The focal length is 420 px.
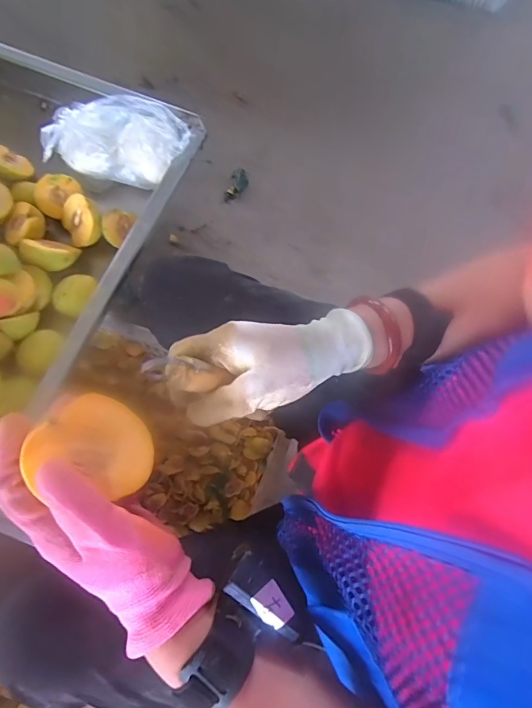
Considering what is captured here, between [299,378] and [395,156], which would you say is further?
[395,156]

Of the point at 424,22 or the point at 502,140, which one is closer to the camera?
the point at 424,22

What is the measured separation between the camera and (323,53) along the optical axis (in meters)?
1.451

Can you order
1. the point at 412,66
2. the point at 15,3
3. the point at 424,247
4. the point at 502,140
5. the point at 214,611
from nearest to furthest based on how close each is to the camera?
the point at 214,611 < the point at 424,247 < the point at 15,3 < the point at 412,66 < the point at 502,140

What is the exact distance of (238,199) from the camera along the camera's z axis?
3.555 feet

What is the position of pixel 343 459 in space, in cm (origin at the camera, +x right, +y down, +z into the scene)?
(7.1, 9.7, 38.4)

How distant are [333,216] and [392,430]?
33.28 inches

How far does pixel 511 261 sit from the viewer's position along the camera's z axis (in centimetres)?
37.5

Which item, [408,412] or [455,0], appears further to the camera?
[455,0]

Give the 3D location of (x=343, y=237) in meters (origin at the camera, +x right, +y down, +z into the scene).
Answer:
(0.199, -0.297, 1.070)

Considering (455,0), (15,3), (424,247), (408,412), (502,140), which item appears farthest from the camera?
(502,140)

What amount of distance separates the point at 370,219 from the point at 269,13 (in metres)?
0.851

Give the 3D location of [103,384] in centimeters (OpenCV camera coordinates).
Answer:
(-27.8, 5.3, 71.7)

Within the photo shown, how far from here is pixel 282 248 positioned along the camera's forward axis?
1.058m

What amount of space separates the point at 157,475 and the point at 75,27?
1.351 metres

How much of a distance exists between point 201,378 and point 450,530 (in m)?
0.182

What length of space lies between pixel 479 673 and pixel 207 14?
1.713 m

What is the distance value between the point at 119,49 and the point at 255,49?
17.38 inches

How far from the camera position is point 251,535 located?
1.745 feet

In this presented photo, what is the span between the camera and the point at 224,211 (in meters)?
1.073

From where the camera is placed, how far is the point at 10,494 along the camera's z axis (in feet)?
0.811

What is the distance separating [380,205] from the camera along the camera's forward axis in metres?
1.076

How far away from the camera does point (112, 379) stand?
28.48 inches
